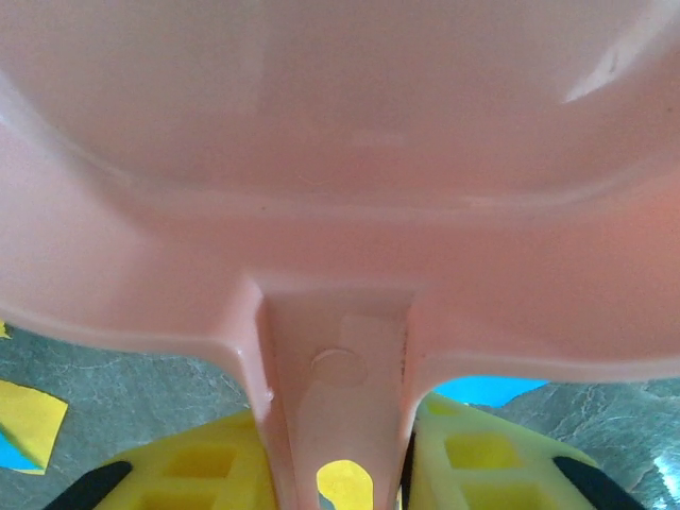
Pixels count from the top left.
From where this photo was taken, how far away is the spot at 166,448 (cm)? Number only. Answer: 6.4
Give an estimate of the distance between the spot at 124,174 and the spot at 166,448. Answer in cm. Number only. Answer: 5.1
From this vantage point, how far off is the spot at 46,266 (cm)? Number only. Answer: 6.2
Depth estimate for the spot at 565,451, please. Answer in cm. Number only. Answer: 6.0
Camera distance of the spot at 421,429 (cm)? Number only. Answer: 6.6
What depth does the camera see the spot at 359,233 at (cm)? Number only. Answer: 7.1
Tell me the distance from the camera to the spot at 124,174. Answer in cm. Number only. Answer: 8.1
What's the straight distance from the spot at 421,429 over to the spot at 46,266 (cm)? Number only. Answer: 6.3
